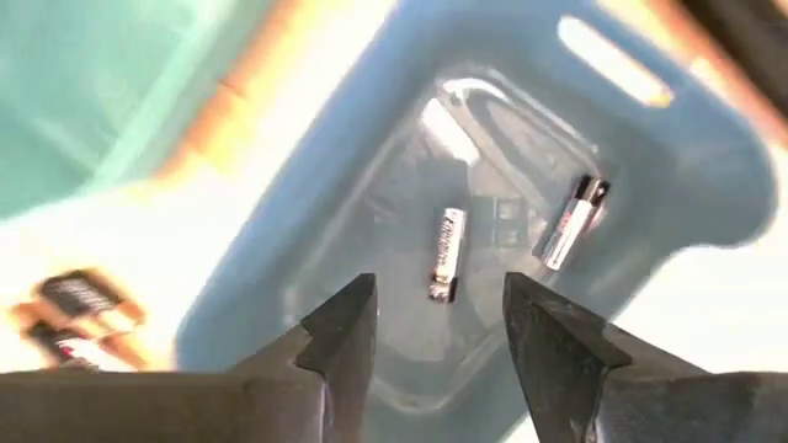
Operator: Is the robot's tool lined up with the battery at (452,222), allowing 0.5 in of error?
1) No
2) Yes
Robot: 1
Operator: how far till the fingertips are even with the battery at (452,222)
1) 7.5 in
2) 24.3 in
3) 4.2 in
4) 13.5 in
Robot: 3
